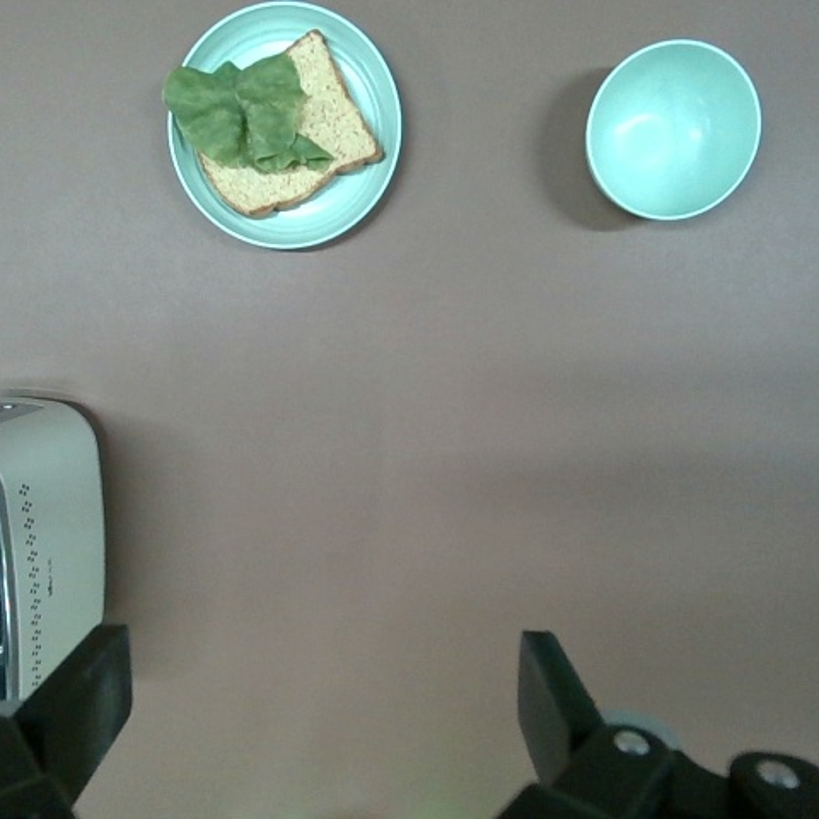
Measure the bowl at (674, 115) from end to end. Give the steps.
Real span: about 13.5 cm
Opposite edges: (673, 40), (673, 219)
Span in the image = 219 - 40 = 179 px
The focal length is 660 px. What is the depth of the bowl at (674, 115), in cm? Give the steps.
Depth = focal length * real span / span in the image = 660 * 13.5 / 179 = 49.8 cm
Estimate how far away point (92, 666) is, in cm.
13.1
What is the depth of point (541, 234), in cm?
58.8
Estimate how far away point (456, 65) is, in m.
0.567
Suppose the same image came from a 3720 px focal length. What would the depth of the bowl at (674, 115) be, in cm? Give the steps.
Depth = focal length * real span / span in the image = 3720 * 13.5 / 179 = 280.6 cm
